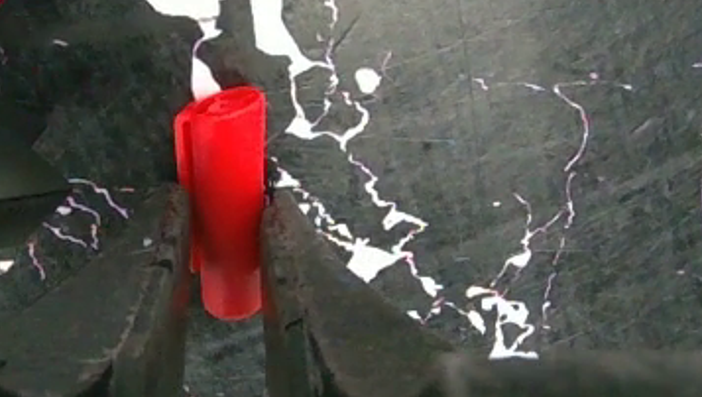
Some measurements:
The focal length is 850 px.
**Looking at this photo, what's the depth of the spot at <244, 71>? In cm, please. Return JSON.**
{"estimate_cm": 13.8}

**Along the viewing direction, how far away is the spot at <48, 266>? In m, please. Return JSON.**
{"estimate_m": 0.150}

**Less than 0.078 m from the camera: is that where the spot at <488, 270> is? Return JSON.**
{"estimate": false}

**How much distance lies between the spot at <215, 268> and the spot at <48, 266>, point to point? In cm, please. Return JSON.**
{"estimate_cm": 3.2}

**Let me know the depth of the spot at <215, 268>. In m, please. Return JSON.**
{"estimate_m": 0.144}

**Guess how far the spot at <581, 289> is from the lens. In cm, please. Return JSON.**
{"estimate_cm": 18.0}

